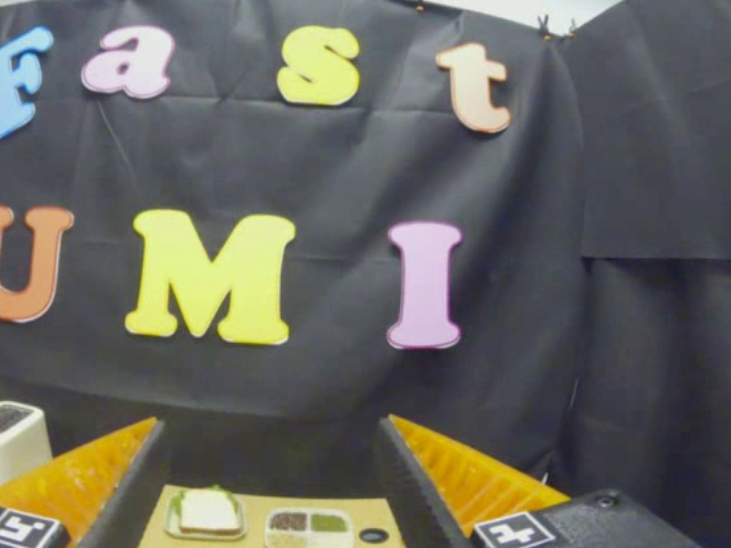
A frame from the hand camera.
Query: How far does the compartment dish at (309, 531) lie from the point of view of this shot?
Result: 0.644 m
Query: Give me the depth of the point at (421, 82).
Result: 0.968 m
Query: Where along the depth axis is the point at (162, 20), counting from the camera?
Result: 0.857 m
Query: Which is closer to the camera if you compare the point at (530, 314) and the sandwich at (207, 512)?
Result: the sandwich at (207, 512)
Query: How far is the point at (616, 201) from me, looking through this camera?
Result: 0.898 m
